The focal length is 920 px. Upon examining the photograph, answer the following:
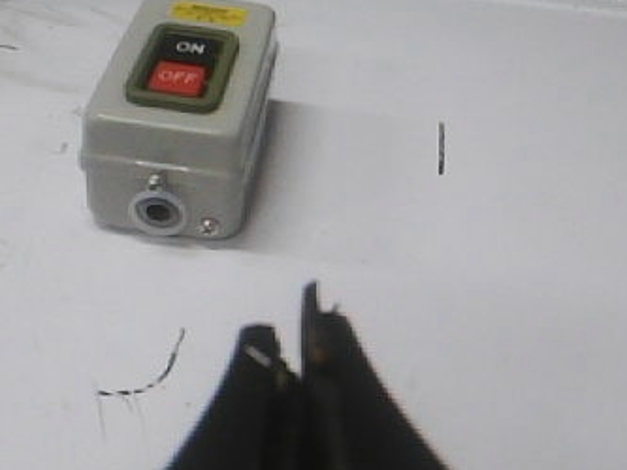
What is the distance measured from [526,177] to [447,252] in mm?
62

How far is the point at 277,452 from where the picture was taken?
0.084 m

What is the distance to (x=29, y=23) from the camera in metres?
0.442

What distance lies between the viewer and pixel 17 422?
0.276 metres

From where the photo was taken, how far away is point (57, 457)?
0.268 metres

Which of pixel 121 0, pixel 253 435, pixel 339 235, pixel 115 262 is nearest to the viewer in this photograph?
pixel 253 435

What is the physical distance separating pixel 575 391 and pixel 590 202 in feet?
0.331

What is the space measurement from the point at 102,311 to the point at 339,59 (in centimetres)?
19.2

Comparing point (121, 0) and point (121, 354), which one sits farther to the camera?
point (121, 0)

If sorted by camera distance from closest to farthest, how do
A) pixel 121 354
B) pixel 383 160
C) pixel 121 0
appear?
pixel 121 354 → pixel 383 160 → pixel 121 0

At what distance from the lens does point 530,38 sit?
0.475 m

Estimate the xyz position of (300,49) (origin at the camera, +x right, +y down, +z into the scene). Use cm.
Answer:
(-0.6, -9.1, 44.8)

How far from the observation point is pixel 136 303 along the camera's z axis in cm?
31.4

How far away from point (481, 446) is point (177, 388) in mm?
93

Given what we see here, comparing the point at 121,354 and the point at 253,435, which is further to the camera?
the point at 121,354

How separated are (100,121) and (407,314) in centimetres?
12.3

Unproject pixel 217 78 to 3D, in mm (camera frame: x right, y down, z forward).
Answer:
(-34, -56, 325)

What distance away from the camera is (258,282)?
1.075 ft

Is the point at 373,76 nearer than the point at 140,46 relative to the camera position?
No

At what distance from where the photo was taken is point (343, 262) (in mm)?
340

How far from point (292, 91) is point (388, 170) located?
0.221 feet

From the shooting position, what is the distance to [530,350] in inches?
12.45

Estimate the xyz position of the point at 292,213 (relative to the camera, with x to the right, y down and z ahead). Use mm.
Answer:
(-8, -8, 356)
